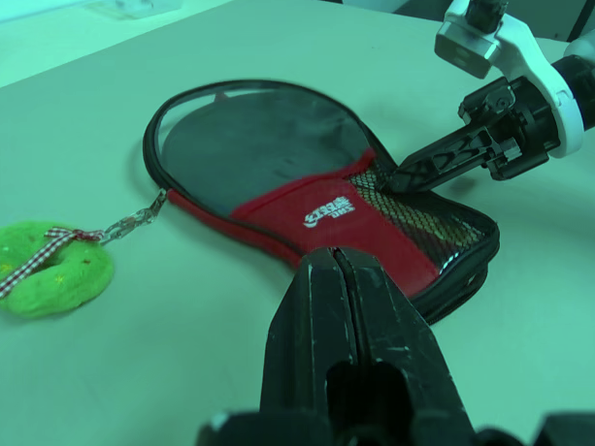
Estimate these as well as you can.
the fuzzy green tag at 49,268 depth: 228 millimetres
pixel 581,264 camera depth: 246 millimetres
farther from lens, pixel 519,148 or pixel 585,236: pixel 585,236
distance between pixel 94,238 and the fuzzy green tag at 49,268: 30 millimetres
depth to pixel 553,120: 216 millimetres
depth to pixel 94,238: 238 millimetres
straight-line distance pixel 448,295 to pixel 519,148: 100 millimetres
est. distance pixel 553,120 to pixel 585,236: 101 millimetres
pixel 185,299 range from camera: 218 millimetres
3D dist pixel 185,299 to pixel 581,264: 252 millimetres
